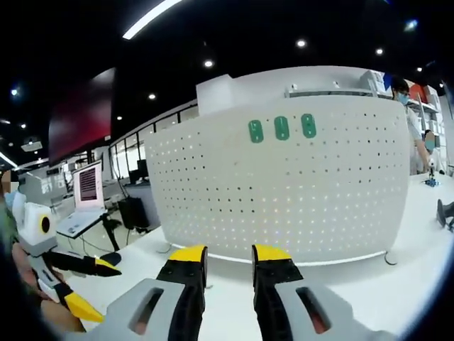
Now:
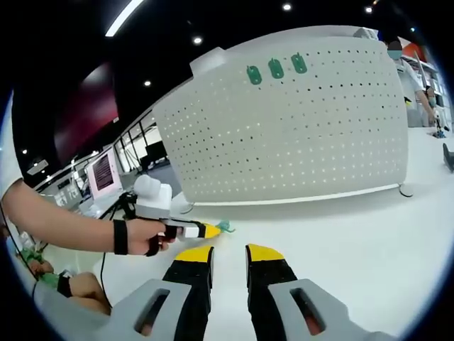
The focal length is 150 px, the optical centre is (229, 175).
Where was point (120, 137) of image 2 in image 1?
[115, 143]
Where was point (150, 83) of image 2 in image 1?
[154, 97]
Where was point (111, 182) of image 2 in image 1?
[94, 197]
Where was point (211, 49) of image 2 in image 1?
[219, 75]
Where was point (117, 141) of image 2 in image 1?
[111, 146]
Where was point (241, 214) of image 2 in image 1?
[219, 269]
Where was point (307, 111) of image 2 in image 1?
[306, 182]
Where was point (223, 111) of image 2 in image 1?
[216, 164]
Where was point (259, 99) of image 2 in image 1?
[258, 160]
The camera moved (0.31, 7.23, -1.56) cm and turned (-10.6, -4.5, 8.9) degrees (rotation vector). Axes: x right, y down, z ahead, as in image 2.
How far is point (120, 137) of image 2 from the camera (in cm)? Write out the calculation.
In image 1: (115, 143)
Lens distortion: too large to triangulate
Depth ≈ 461.6 cm
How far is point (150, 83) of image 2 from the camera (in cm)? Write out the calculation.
In image 1: (154, 97)
Lens distortion: too large to triangulate
Depth ≈ 286.5 cm
